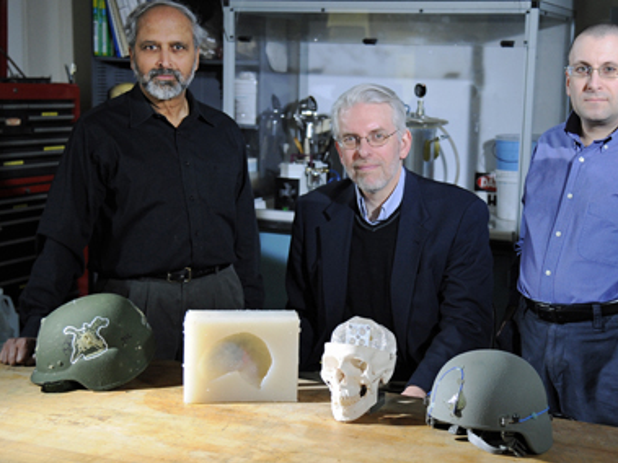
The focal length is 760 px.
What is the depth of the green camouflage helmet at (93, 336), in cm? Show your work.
Opposite edges: (36, 343), (154, 343)
Physical span ≈ 25.9 cm
Apparent span = 154 − 36 = 118 px
Depth = focal length × physical span ÷ apparent span = 760 × 25.9 ÷ 118 = 166.8 cm
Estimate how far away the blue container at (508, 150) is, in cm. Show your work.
Opposite edges: (506, 134), (506, 171)
Physical span ≈ 17.4 cm
Apparent span = 171 − 134 = 37 px
Depth = focal length × physical span ÷ apparent span = 760 × 17.4 ÷ 37 = 357.4 cm
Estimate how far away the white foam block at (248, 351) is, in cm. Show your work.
Opposite edges: (183, 357), (299, 357)
Physical span ≈ 24.7 cm
Apparent span = 299 − 183 = 116 px
Depth = focal length × physical span ÷ apparent span = 760 × 24.7 ÷ 116 = 161.8 cm
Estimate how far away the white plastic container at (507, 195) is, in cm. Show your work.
Opposite edges: (507, 170), (507, 220)
Physical span ≈ 23.3 cm
Apparent span = 220 − 170 = 50 px
Depth = focal length × physical span ÷ apparent span = 760 × 23.3 ÷ 50 = 354.2 cm
